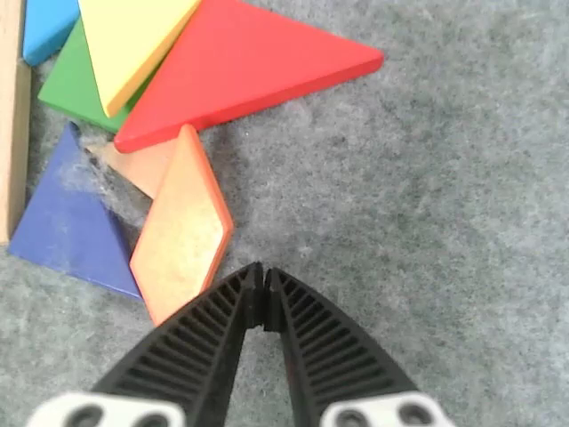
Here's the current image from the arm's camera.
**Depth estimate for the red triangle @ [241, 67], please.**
13.8 centimetres

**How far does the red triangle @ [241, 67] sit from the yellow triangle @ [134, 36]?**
3.7 centimetres

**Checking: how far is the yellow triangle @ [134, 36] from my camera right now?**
13.6 centimetres

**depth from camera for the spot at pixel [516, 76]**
14.6 centimetres

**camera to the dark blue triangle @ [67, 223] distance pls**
13.3 centimetres

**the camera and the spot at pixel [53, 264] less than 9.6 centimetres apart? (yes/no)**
no

